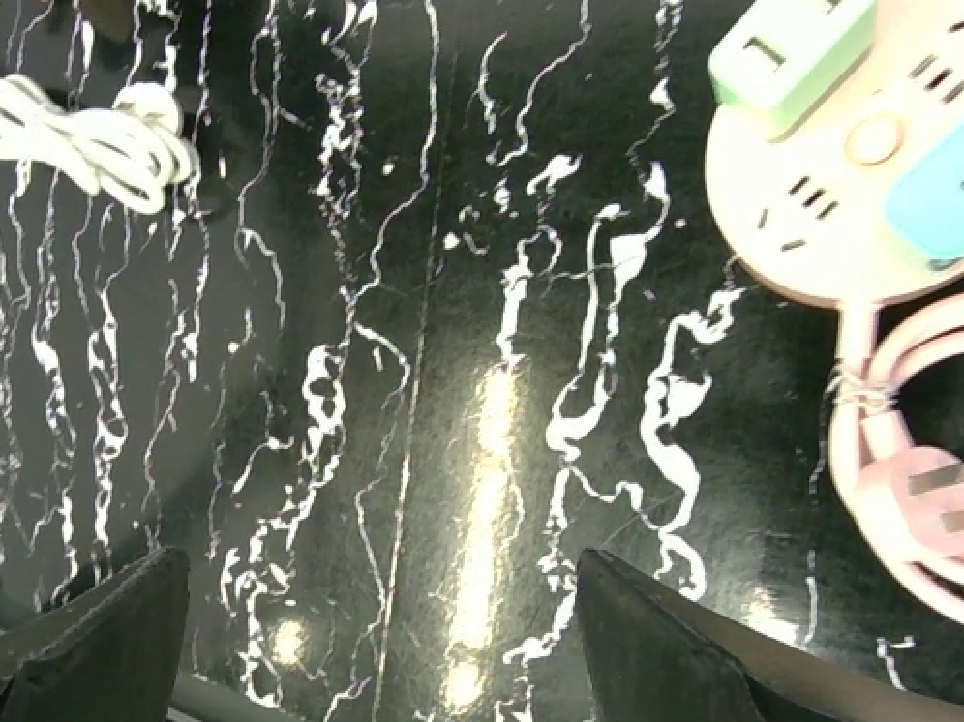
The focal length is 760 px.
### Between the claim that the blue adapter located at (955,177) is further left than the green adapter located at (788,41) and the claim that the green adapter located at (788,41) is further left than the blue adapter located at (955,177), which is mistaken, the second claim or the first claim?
The first claim.

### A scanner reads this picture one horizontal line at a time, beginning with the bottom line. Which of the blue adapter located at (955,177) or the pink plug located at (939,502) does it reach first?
The pink plug.

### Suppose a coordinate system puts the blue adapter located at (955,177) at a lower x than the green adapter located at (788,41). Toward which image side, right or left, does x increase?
Left.

